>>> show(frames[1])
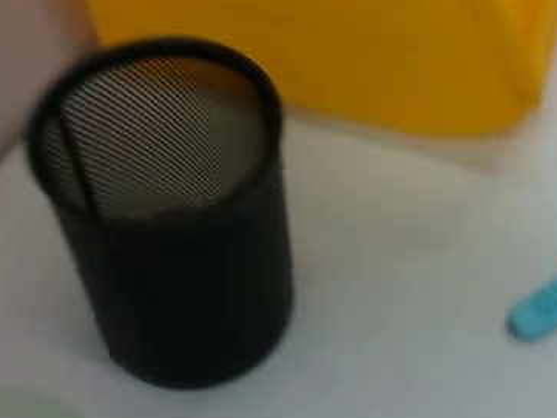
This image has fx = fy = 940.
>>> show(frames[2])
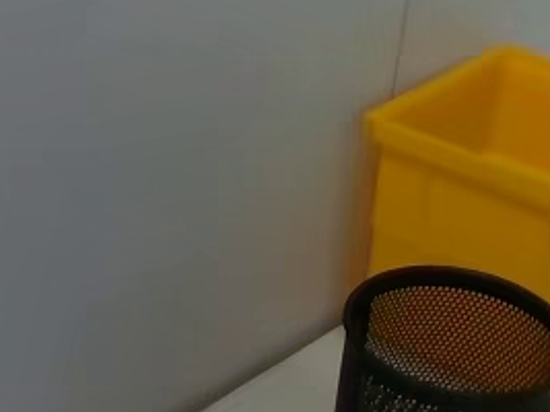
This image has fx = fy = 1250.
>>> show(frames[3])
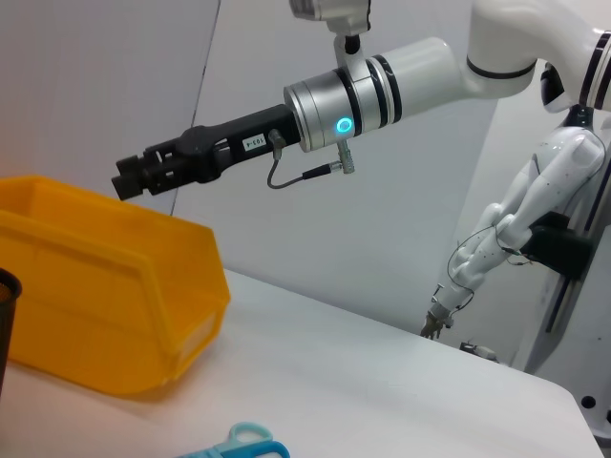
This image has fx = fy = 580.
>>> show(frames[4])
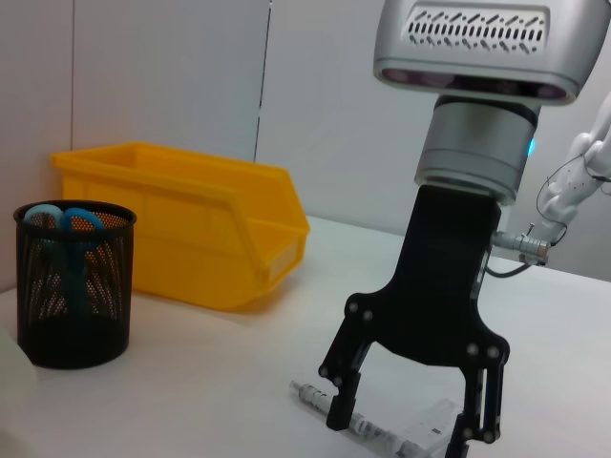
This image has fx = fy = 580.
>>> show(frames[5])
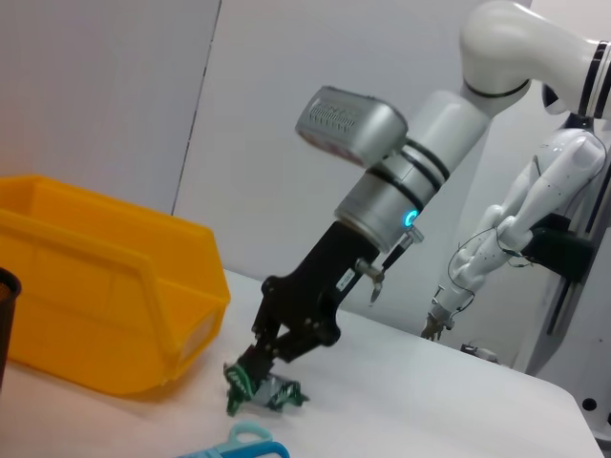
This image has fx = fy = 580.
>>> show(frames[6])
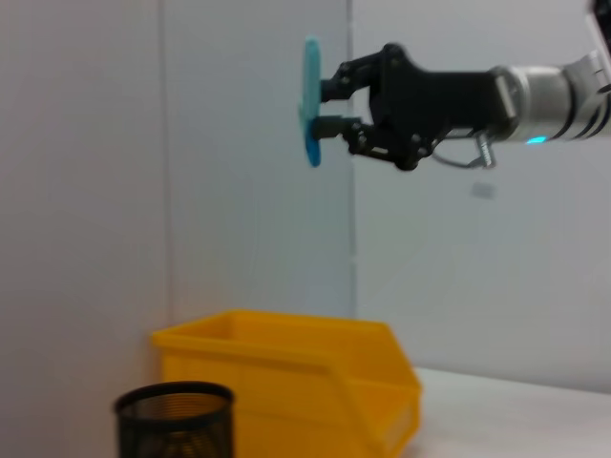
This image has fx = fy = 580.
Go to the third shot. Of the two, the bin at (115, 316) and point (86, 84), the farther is point (86, 84).
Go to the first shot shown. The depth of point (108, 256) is 296 millimeters.
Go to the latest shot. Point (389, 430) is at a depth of 479 millimeters.
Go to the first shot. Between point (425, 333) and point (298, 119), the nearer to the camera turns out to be point (425, 333).
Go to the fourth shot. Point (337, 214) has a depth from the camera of 924 millimeters.
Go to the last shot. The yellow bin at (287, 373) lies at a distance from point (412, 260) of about 438 millimeters.
